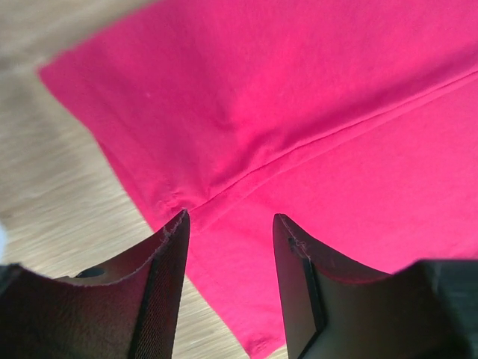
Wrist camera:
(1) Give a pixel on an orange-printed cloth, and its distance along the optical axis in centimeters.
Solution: orange-printed cloth not found
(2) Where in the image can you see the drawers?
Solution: can't see any drawers
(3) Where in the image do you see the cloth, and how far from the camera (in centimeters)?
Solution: [314, 112], 19.0 cm
